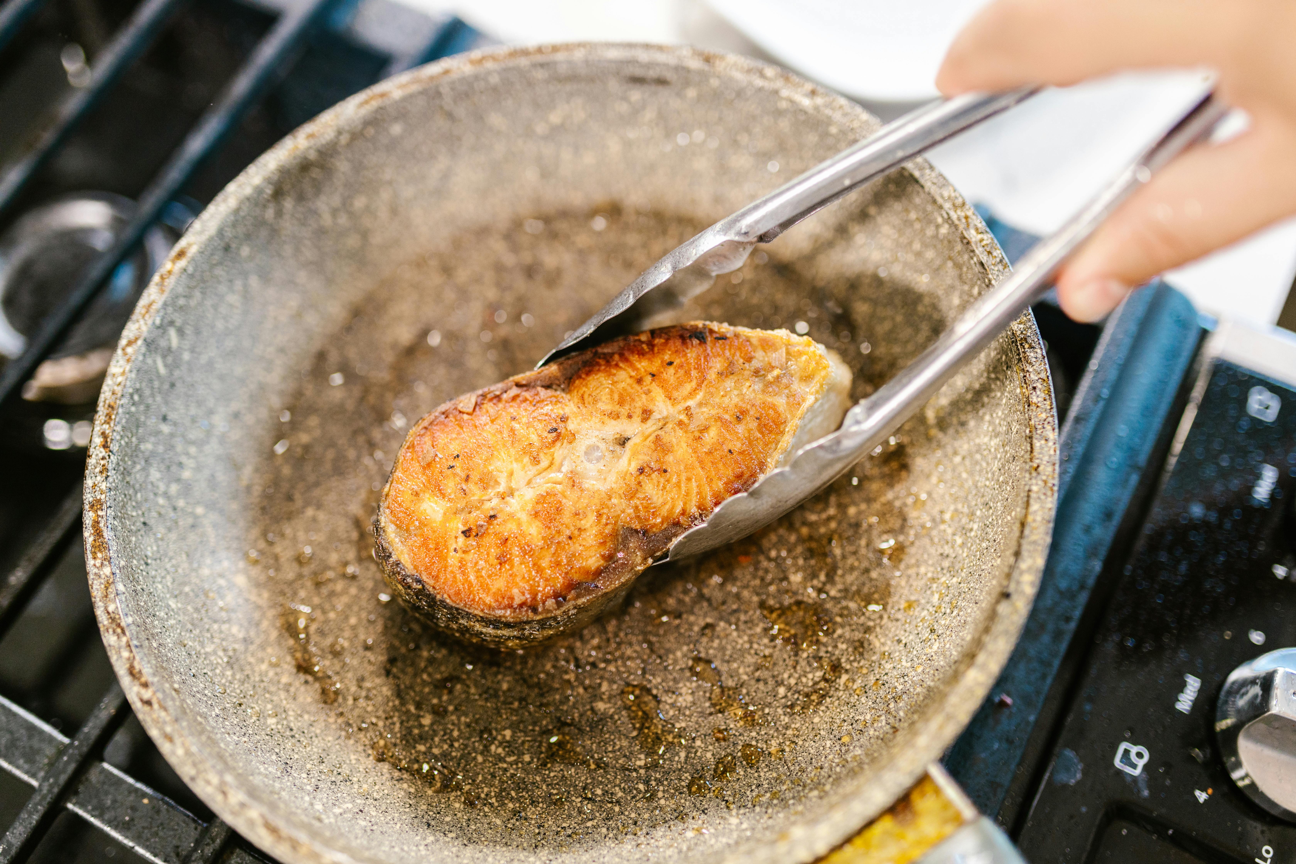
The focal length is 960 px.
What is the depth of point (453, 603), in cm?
24.8
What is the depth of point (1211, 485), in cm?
26.9
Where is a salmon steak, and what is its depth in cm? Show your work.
Location: (592, 470)
Opposite edges: (386, 575), (834, 354)
Size in pixels = sqrt((834 - 386)^2 + (575 - 354)^2) = 500 px
Real size ≈ 13.4 cm
Depth = focal length * real size / size in pixels = 960 * 13.4 / 500 = 25.7 cm
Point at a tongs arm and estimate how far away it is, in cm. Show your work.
Location: (938, 354)
Opposite edges: (670, 556), (1222, 105)
Size in pixels = sqrt((1222 - 670)^2 + (556 - 105)^2) = 713 px
Real size ≈ 16.8 cm
Depth = focal length * real size / size in pixels = 960 * 16.8 / 713 = 22.6 cm
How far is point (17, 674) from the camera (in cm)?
29.7
